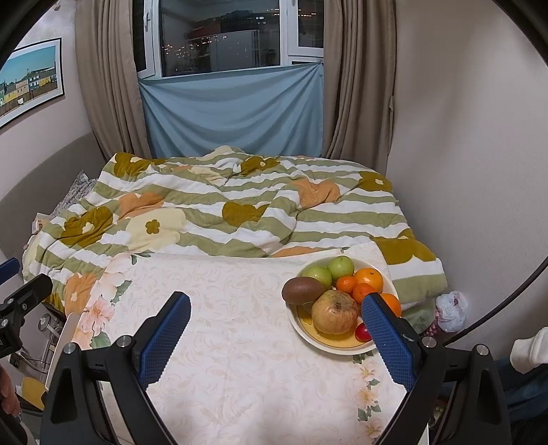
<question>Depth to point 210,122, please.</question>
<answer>142.0 cm</answer>
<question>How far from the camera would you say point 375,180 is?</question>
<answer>106.6 cm</answer>
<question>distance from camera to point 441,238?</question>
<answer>74.5 cm</answer>
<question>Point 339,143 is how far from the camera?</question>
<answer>133.2 cm</answer>
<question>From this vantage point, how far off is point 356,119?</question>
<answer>123.6 cm</answer>
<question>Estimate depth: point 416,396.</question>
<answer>4.0 cm</answer>
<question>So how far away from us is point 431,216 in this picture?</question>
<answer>82.5 cm</answer>
